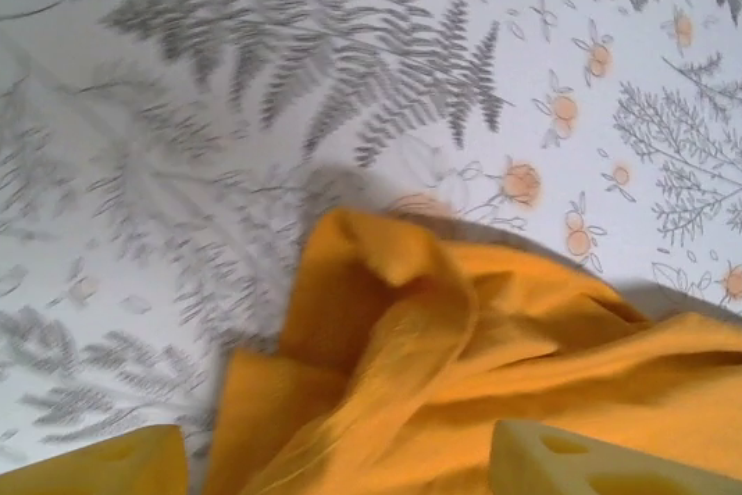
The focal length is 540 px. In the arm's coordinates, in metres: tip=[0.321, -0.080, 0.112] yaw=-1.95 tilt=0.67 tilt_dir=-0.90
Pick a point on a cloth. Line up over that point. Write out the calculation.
Cloth: pixel (353, 442)
Where the gripper would land: (236, 383)
Gap right in the picture ≈ 0.026 m
Gap up in the picture ≈ -0.013 m
Picture right, in the arm's axes = (cos(yaw), sin(yaw)) = (cos(-1.95), sin(-1.95)) = (-0.370, -0.929)
Picture up, in the arm's axes = (-sin(yaw), cos(yaw)) = (0.929, -0.370)
Move = gap right × picture right + gap up × picture up = 0.026 × (-0.370, -0.929) + (-0.013) × (0.929, -0.370) = (-0.022, -0.019) m
Target = tip + move = (0.321, -0.080) + (-0.022, -0.019) = (0.299, -0.099) m
Distance to move = √((-0.022)² + (-0.019)²) = 0.029 m
Lined up before moving (within 0.02 m)? 0.029 ≥ 0.02, so no
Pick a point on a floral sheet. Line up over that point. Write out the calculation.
Floral sheet: pixel (131, 102)
Where the gripper would land: (236, 383)
Gap right in the picture ≈ -0.035 m
Gap up in the picture ≈ 0.094 m
Picture right, in the arm's axes = (cos(yaw), sin(yaw)) = (cos(-1.95), sin(-1.95)) = (-0.370, -0.929)
Picture up, in the arm's axes = (-sin(yaw), cos(yaw)) = (0.929, -0.370)
Move = gap right × picture right + gap up × picture up = -0.035 × (-0.370, -0.929) + 0.094 × (0.929, -0.370) = (0.100, -0.002) m
Target = tip + move = (0.321, -0.080) + (0.100, -0.002) = (0.421, -0.082) m
Distance to move = √(0.100² + (-0.002)²) = 0.100 m
Lined up before moving (within 0.02 m)? 0.100 ≥ 0.02, so no
